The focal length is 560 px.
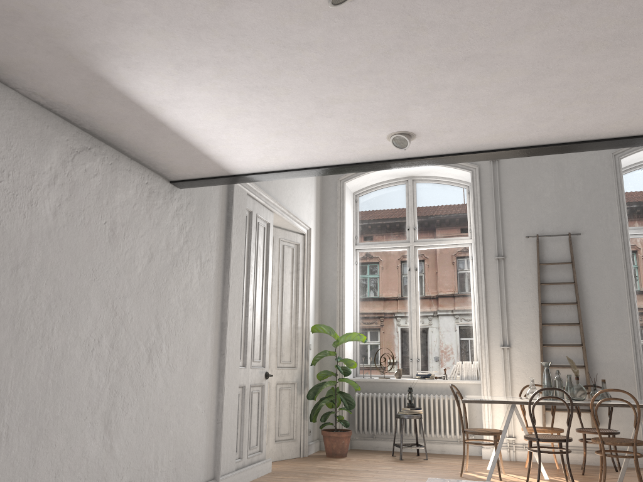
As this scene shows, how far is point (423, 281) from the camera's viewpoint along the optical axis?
26.4 feet

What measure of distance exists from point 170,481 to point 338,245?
4.47 m

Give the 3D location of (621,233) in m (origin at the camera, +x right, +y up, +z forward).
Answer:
(3.74, 0.15, 6.93)

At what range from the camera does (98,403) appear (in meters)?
3.41

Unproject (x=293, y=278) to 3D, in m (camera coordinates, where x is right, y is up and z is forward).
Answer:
(-0.36, -0.43, 7.17)

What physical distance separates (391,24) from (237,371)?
378 centimetres

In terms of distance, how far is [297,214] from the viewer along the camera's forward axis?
719 centimetres

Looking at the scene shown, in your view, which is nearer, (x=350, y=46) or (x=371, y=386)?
(x=350, y=46)

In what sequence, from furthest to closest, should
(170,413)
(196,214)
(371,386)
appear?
(371,386), (196,214), (170,413)

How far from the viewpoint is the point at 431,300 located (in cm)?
797

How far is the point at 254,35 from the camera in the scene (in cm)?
240

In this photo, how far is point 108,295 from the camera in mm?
3547

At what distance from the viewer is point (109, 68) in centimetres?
269

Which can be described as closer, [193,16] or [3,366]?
[193,16]

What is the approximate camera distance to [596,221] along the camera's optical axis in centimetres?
707

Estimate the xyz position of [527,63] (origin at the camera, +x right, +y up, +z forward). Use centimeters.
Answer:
(96, 85, 260)

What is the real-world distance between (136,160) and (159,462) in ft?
7.07

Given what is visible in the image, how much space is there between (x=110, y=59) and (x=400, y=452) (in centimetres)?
567

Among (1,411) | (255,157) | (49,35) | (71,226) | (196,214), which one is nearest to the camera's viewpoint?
(49,35)

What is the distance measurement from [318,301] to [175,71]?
17.7ft

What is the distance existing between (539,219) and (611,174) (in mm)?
1051

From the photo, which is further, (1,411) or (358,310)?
(358,310)

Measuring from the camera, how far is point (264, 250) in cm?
614
